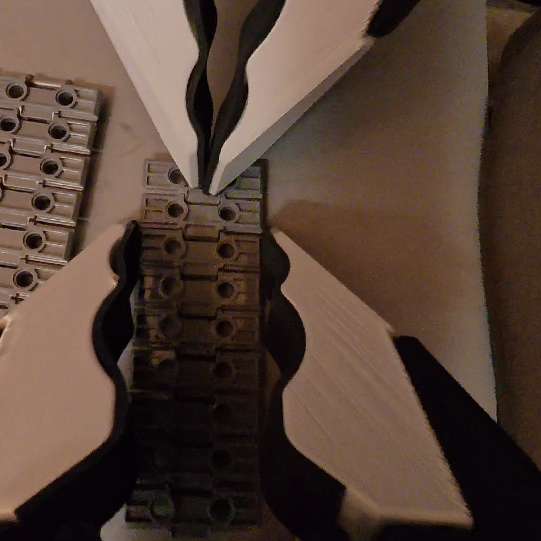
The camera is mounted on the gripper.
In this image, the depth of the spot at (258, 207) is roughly 15.6 centimetres.
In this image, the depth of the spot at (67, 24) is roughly 16.3 centimetres.
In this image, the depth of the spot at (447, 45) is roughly 18.9 centimetres.
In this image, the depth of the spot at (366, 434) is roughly 7.6 centimetres.
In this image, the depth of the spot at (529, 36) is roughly 18.7 centimetres.
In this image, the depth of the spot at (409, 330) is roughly 15.9 centimetres.
